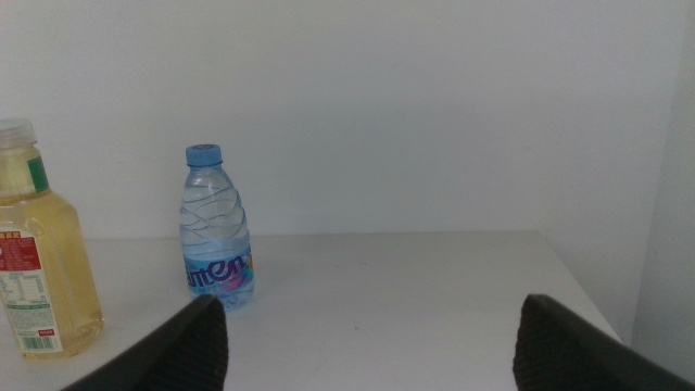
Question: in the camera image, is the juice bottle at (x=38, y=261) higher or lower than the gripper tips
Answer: higher

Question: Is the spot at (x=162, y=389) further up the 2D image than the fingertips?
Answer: no

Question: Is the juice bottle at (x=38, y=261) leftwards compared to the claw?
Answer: yes

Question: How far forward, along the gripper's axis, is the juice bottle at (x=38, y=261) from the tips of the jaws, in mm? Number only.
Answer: 244

